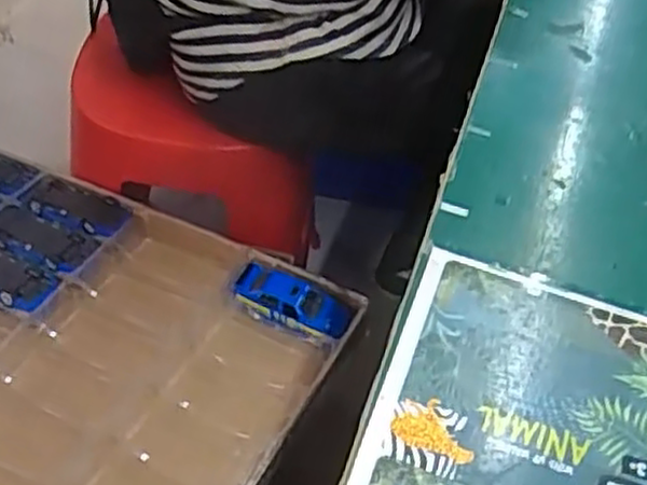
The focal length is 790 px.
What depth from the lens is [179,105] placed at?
0.911 m

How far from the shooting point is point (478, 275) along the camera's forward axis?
1.571 ft

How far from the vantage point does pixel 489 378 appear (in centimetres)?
43.2

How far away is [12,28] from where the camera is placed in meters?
1.805

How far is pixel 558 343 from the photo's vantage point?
45.1cm

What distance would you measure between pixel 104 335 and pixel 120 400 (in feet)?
0.334

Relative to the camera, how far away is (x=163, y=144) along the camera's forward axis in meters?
0.927

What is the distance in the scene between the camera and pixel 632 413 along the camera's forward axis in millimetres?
429

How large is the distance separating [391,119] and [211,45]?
7.99 inches

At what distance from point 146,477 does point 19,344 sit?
0.231m

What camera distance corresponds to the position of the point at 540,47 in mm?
655

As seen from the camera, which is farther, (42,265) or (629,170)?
(42,265)

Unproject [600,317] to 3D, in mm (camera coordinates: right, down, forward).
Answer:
(161, 44, 467)

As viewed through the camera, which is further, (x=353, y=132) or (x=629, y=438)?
(x=353, y=132)

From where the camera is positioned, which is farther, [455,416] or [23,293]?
[23,293]

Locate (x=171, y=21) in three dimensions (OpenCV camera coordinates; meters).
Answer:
(-0.157, -0.227, 0.831)

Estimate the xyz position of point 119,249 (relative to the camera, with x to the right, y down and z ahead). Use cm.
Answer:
(-23.7, 0.9, 91.3)

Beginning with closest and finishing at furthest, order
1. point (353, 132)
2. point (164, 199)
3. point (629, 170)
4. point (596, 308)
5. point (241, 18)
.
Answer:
point (596, 308)
point (629, 170)
point (241, 18)
point (353, 132)
point (164, 199)

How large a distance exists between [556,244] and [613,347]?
0.258ft

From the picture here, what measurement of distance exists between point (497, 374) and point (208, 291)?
0.511 metres

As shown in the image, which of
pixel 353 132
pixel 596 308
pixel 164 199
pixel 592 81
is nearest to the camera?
pixel 596 308

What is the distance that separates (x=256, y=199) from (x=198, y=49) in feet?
0.655

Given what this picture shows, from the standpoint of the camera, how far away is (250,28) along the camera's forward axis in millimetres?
792
